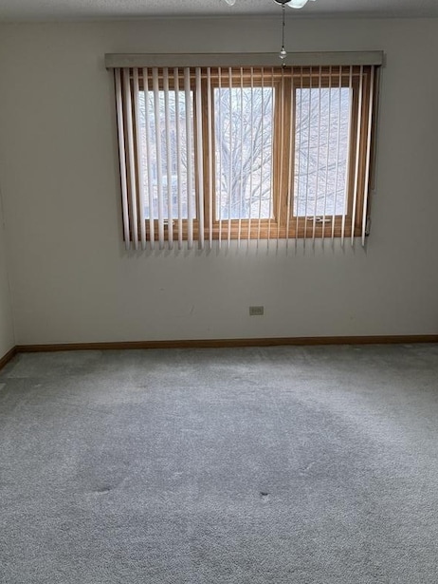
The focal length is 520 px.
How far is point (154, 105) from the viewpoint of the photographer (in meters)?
3.83

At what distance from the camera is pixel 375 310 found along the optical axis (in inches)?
170

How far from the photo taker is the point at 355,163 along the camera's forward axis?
398cm

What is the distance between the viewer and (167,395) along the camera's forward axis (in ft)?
11.0

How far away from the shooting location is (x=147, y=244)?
4.08 m

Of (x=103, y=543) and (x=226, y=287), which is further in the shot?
(x=226, y=287)

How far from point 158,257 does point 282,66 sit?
168 centimetres

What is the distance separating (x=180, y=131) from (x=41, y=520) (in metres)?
2.80

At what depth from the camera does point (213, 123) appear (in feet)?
12.7

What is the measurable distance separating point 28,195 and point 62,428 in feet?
6.39

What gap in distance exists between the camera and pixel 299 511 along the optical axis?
219cm

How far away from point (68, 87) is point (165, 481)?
294 centimetres

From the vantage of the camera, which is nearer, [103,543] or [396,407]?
[103,543]

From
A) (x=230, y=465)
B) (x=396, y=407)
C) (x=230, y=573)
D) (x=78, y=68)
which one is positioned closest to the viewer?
(x=230, y=573)

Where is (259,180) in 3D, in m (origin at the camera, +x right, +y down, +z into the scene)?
(0.30, -0.84, 3.97)

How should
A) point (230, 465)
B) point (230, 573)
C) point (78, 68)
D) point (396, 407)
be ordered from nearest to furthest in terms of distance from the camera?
point (230, 573) → point (230, 465) → point (396, 407) → point (78, 68)

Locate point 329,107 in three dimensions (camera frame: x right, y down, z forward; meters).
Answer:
(0.82, -1.36, 3.91)

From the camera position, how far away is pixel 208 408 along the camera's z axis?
317 centimetres

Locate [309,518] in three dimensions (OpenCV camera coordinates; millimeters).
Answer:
(376, 941, 2142)

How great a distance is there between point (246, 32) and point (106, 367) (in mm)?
2674

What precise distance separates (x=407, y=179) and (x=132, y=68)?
2.26 m

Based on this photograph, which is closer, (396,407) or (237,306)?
(396,407)

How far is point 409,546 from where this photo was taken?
1977mm
